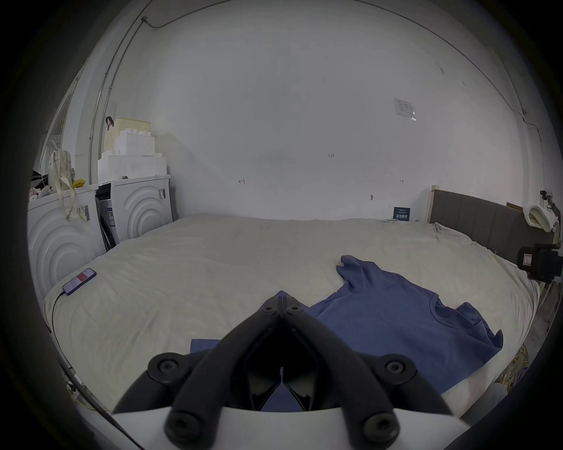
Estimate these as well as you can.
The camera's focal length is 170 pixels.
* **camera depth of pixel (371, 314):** 0.308 meters
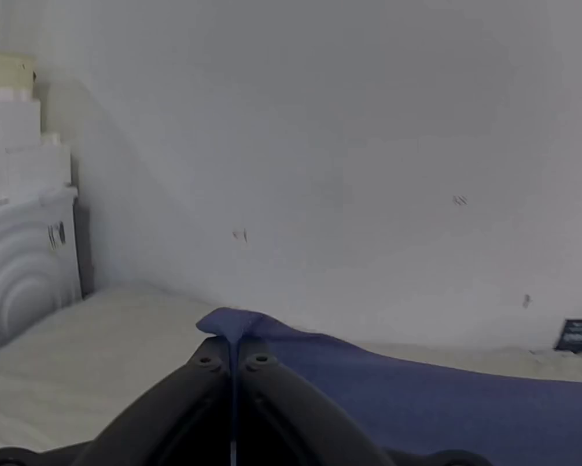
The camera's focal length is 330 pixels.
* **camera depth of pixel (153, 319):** 0.897 meters
